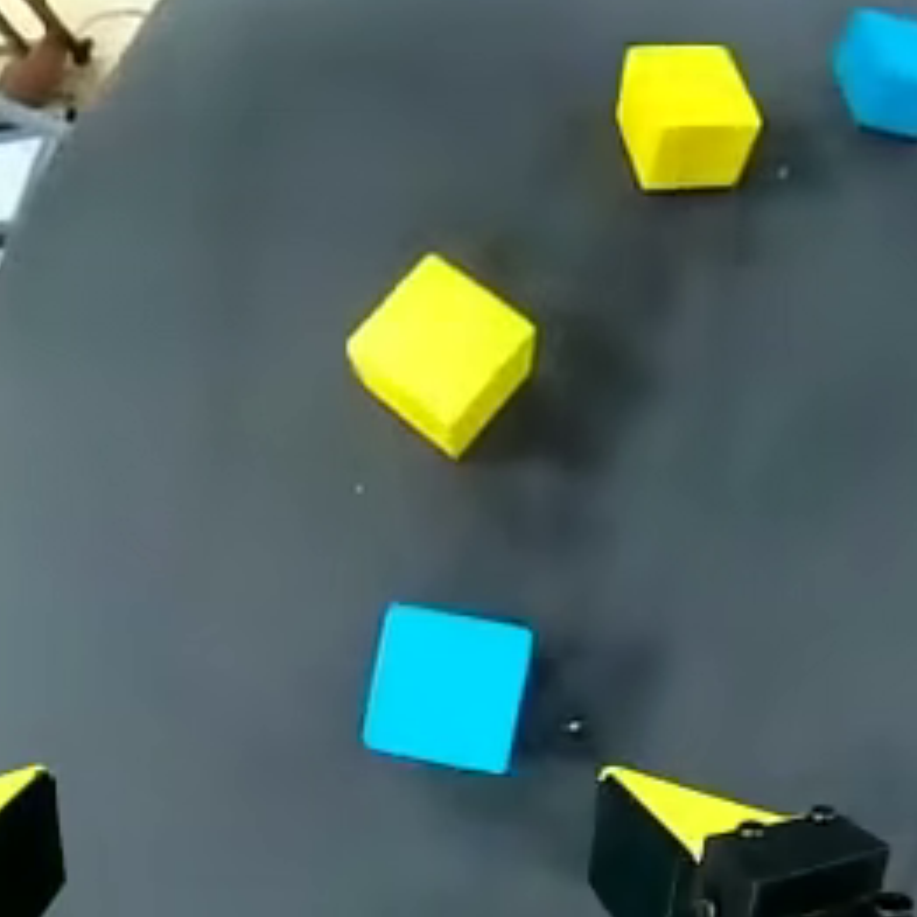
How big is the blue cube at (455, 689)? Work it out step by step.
Physical size ~ 3.0 cm
Endpoints: (372, 673), (519, 703)
Size in pixels = sqrt((519 - 372)**2 + (703 - 673)**2) = 150 px
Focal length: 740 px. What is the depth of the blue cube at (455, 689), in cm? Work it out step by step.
Depth = focal length * physical size / size in pixels = 740 * 3.0 / 150 = 14.8 cm
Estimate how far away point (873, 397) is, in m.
0.160
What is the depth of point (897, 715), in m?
0.147
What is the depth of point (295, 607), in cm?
18.2
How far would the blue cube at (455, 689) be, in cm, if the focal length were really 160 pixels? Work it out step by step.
Depth = focal length * physical size / size in pixels = 160 * 3.0 / 150 = 3.2 cm
